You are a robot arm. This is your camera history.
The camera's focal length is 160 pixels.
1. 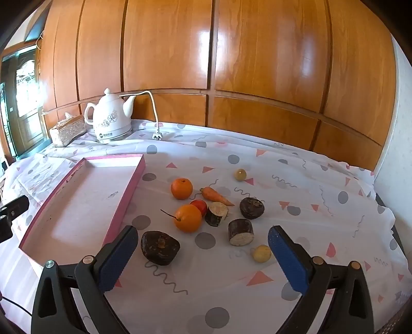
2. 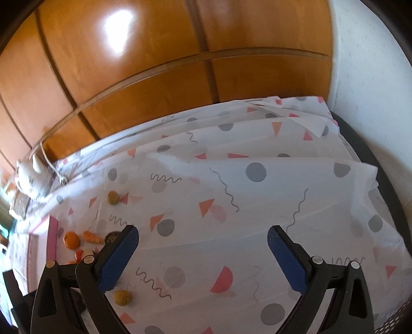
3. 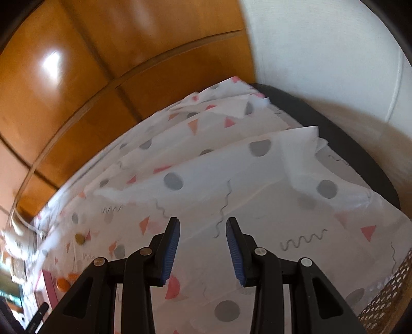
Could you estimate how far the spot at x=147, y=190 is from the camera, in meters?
0.263 meters.
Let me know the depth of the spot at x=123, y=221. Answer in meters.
0.267 meters.
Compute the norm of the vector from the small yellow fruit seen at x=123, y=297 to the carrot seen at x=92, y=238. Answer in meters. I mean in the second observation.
0.135 meters.
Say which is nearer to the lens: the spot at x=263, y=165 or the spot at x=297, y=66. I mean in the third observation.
The spot at x=263, y=165.
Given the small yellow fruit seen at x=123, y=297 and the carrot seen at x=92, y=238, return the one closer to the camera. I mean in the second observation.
The small yellow fruit.
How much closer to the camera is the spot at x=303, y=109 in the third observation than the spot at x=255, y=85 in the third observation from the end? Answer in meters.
0.126 meters.
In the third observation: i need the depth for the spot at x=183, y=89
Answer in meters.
0.379 meters.
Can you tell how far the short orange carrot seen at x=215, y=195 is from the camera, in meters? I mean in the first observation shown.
0.288 meters.
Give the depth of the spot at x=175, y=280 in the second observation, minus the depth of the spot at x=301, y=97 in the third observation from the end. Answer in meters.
-0.207 meters.
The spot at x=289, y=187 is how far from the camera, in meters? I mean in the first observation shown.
0.342 meters.
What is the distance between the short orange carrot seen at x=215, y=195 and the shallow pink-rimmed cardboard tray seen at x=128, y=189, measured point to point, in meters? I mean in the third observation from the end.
0.157 meters.
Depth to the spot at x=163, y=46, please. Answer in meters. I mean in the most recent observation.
0.270 meters.
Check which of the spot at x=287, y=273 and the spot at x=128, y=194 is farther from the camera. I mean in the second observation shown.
The spot at x=128, y=194.
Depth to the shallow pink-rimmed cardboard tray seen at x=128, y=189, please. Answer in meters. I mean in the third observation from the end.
0.260 meters.
